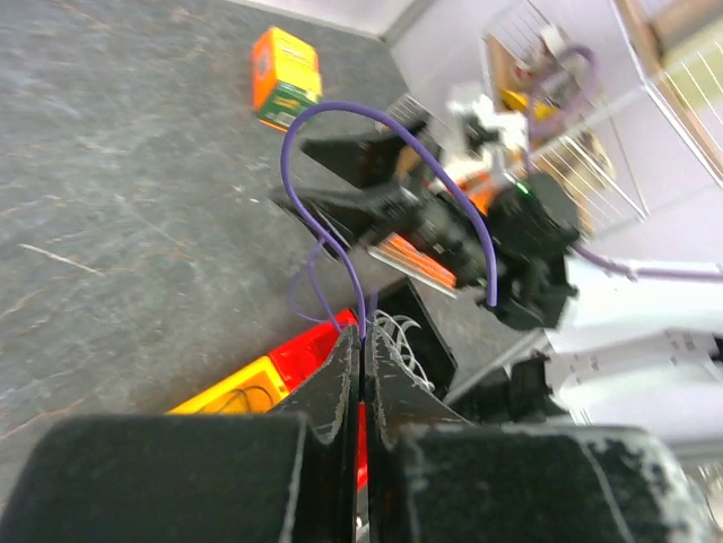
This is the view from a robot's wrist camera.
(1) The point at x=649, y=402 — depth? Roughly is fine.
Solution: Around 83 cm.
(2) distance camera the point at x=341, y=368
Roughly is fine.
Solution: Around 10 cm.
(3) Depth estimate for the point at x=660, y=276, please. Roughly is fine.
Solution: Around 40 cm.
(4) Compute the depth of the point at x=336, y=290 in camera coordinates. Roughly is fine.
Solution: Around 61 cm.
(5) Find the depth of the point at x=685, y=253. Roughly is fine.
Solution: Around 71 cm.
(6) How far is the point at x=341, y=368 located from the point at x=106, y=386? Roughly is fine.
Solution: Around 38 cm.
